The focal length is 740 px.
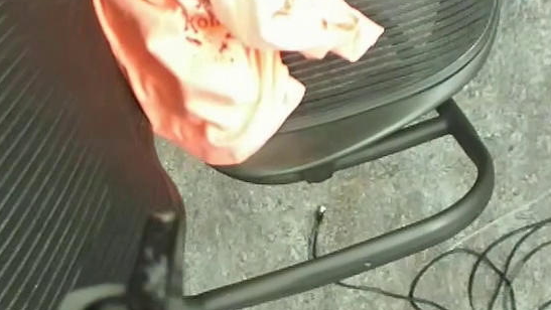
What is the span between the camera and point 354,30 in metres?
0.840

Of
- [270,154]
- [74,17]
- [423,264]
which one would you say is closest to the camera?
[74,17]

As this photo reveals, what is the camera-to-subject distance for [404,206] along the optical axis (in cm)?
153.2

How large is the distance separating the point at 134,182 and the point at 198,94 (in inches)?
6.13

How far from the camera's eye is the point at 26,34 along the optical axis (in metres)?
0.530

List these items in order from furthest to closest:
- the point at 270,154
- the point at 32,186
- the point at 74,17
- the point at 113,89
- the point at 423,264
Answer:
the point at 423,264, the point at 270,154, the point at 113,89, the point at 74,17, the point at 32,186

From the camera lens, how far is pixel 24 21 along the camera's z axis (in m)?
0.526

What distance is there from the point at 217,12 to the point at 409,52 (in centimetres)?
26.2

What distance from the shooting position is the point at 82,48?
0.654 meters

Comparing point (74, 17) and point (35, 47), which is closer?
point (35, 47)

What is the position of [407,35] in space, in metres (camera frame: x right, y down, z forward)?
(0.157, -0.144, 0.896)

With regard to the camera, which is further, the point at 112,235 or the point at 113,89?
the point at 113,89

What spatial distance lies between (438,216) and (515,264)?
1.025m

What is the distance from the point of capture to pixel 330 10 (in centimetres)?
81.3

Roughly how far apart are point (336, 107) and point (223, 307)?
31.6 cm

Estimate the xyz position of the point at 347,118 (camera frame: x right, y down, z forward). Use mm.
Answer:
(84, -44, 886)

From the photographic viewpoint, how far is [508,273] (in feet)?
5.536

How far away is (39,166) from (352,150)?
419 mm

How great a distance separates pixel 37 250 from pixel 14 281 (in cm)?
3.5

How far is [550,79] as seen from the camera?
1488 mm

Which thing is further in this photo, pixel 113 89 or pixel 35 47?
pixel 113 89

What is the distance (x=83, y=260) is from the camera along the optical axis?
0.577m

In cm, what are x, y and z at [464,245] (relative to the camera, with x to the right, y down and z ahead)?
(40.6, 19.4, 162.0)
